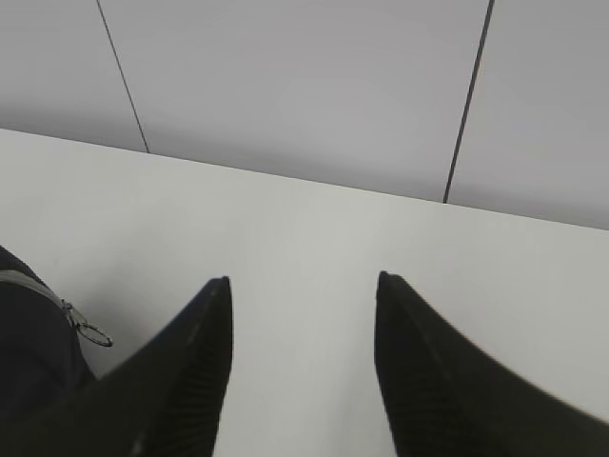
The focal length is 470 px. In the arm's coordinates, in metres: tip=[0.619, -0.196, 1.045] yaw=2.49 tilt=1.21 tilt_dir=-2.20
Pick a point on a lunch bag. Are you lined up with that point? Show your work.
Lunch bag: at (29, 333)
Spot straight below the gripper: below the picture
Gap right in the picture ≈ -0.150 m
Gap up in the picture ≈ 0.067 m
Picture right, in the arm's axes = (cos(yaw), sin(yaw)) = (cos(2.49), sin(2.49)) = (-0.795, 0.606)
Picture up, in the arm's axes = (-sin(yaw), cos(yaw)) = (-0.606, -0.795)
Move = gap right × picture right + gap up × picture up = -0.150 × (-0.795, 0.606) + 0.067 × (-0.606, -0.795) = (0.079, -0.144) m
New position = tip + move = (0.619, -0.196) + (0.079, -0.144) = (0.698, -0.340) m
Length of the move = √(0.079² + (-0.144)²) = 0.164 m
Lined up (within 0.02 m)? 0.164 ≥ 0.02, so no
